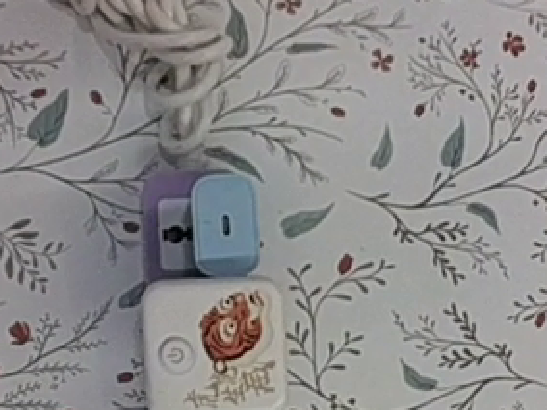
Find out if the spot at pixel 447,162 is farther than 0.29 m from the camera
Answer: Yes
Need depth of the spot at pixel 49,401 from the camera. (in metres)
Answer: About 0.319 m
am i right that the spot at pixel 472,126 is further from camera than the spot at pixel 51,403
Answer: Yes
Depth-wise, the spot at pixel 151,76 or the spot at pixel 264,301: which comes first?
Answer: The spot at pixel 264,301
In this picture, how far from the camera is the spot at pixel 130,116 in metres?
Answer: About 0.342 m
